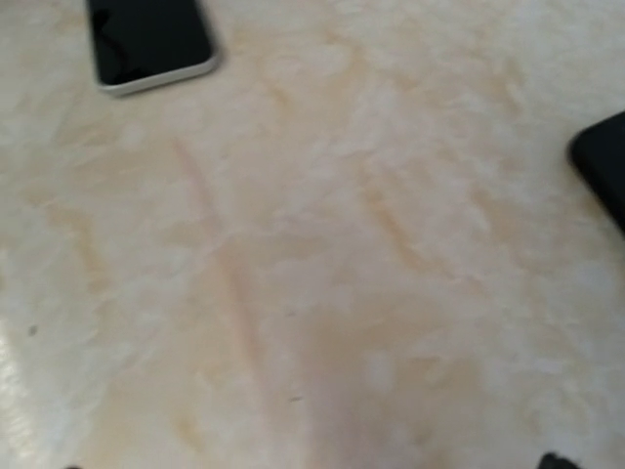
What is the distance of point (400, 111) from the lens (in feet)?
0.89

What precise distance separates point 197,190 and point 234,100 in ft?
0.20

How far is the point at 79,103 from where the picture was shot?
26.7cm

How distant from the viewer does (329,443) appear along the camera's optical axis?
19.5 centimetres

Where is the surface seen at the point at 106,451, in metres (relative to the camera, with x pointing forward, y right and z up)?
(0.190, -0.084, -0.090)

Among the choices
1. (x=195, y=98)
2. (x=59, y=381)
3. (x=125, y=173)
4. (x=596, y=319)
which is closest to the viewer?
(x=59, y=381)

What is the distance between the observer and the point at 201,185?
24.6 centimetres

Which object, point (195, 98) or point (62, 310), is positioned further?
point (195, 98)

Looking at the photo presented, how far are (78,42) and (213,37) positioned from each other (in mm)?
88

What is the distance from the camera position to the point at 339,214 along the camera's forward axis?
9.49 inches

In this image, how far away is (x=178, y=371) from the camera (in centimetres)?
20.6

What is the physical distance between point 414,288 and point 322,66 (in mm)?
141

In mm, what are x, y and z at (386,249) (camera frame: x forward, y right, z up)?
(234, 37, -7)

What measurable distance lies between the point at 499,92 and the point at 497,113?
1.8 cm

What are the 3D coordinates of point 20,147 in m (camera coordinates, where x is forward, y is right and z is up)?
(0.253, -0.161, 0.049)

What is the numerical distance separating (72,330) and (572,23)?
368mm

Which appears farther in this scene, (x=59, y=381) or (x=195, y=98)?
(x=195, y=98)

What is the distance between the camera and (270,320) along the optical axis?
0.22 meters

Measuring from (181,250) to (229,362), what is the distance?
5.8 centimetres

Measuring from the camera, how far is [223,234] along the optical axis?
0.769 ft

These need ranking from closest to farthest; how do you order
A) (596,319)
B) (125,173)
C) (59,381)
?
(59,381), (596,319), (125,173)

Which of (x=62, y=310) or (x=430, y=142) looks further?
(x=430, y=142)

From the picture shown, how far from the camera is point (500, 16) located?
31.2 cm
